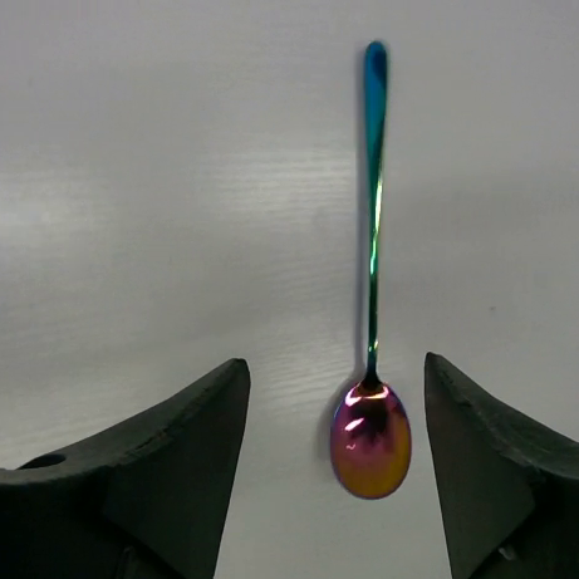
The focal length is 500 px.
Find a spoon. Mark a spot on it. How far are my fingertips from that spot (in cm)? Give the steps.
Where the fingertips would meet: at (335, 369), depth ≈ 14.9 cm
Spoon: at (371, 433), depth ≈ 24.2 cm
Forward = object depth − fingertip depth = 24.2 − 14.9 = 9.3 cm
Right of the fingertips ≈ 1.4 cm
Down from the fingertips ≈ 4.4 cm
Total distance = √(forward² + right² + down²) = √(9.3² + 1.4² + 4.4²) = 10.4 cm
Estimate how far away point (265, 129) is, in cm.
21.9
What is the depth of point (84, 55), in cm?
19.2
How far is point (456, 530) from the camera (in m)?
0.106
